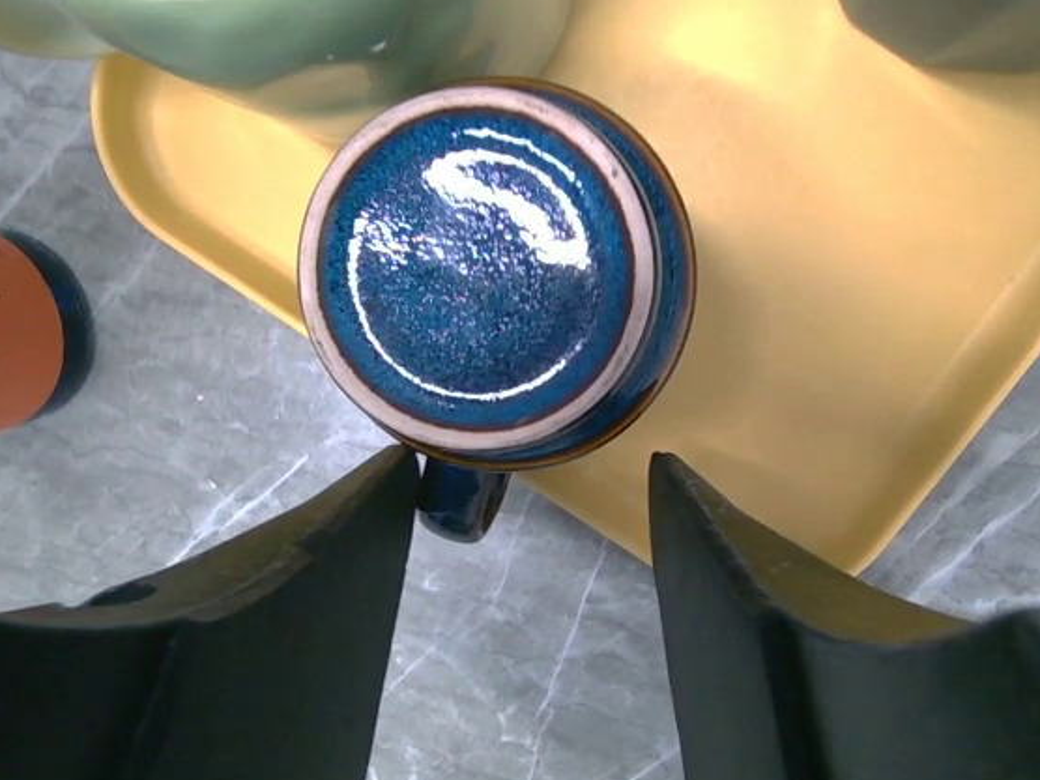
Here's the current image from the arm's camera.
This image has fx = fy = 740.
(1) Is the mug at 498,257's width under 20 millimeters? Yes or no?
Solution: no
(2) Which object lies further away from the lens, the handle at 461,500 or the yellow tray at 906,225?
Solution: the yellow tray
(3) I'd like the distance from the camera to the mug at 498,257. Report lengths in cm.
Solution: 9.6 centimeters
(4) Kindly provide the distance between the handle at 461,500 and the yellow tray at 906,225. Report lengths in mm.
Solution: 118 millimeters
